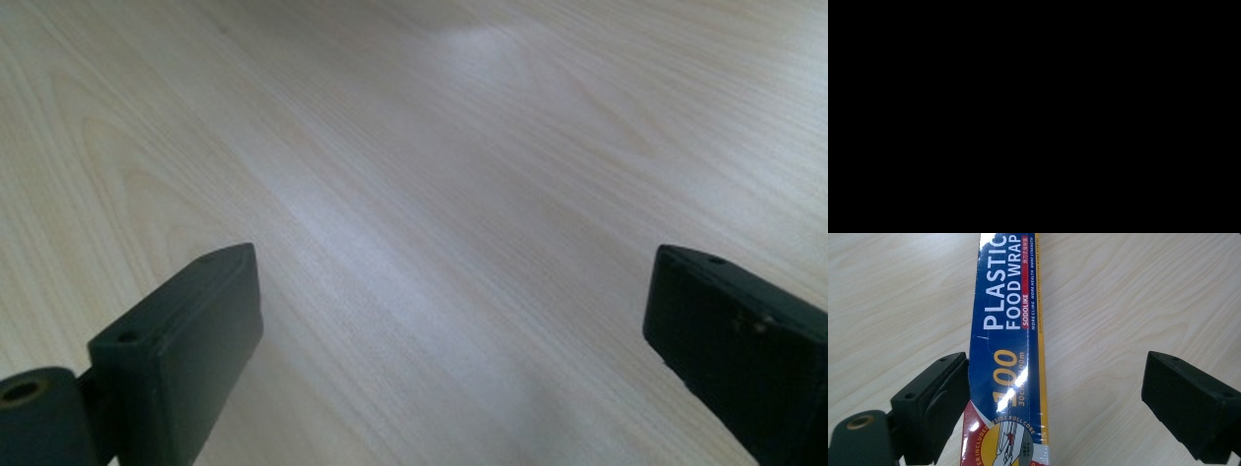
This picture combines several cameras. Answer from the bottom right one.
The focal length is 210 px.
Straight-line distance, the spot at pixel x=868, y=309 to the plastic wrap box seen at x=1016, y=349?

15.2 centimetres

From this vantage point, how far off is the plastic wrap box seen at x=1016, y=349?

14.2 centimetres

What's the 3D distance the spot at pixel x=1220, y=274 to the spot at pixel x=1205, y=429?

30.3 centimetres

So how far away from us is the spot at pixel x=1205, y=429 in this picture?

6.4 centimetres

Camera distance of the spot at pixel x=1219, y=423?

6.0 centimetres

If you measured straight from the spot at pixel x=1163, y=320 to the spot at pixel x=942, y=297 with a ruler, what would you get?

23.4 centimetres

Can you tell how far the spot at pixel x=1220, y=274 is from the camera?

27.1 centimetres

